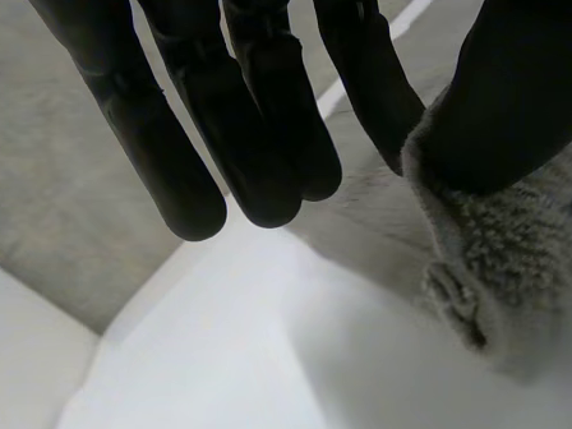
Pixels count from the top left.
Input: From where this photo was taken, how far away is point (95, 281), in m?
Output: about 0.617 m
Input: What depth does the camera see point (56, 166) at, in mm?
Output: about 584 mm
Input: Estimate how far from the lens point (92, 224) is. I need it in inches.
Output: about 23.7 in
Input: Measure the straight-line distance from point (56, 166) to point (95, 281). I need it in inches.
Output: about 5.5 in
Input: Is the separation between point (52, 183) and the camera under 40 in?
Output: yep
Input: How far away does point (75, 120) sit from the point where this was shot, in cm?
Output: about 57.8 cm
